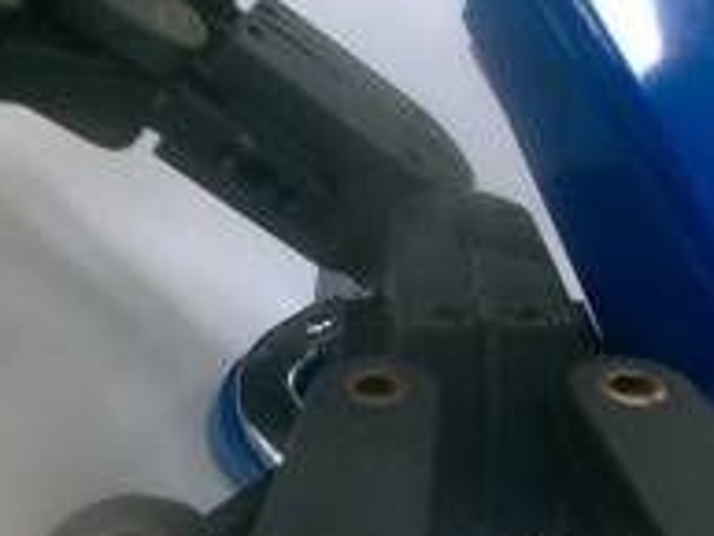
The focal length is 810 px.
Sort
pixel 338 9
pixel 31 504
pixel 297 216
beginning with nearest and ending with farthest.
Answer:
pixel 297 216
pixel 31 504
pixel 338 9

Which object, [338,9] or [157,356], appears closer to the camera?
[157,356]

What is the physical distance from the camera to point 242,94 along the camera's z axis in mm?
104

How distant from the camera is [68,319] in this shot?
0.158 metres

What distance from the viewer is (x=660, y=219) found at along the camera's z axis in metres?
0.067

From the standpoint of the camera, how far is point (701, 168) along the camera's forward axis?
6.6cm

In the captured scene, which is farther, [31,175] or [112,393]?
[31,175]

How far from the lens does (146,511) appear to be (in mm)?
59

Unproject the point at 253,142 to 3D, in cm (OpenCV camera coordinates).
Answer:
(-1.4, -1.7, 10.6)

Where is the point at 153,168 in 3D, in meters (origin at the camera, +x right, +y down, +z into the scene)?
(-0.047, -0.023, 0.187)

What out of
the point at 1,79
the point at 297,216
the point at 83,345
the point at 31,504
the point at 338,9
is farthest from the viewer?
the point at 338,9

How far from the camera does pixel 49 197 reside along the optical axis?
0.582 feet

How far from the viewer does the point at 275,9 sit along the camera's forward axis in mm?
111

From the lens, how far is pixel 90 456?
141 mm

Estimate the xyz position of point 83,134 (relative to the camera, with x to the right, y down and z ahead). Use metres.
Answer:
(-0.034, -0.017, 0.099)

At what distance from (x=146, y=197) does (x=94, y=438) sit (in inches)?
2.30

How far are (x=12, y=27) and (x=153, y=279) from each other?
0.271 feet

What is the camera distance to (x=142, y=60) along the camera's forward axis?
0.315 feet

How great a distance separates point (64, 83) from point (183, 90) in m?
0.014

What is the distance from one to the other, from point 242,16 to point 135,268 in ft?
0.249

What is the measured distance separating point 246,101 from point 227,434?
0.195 ft

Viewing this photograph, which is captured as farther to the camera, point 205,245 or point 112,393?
point 205,245

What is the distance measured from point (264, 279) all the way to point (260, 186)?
60mm
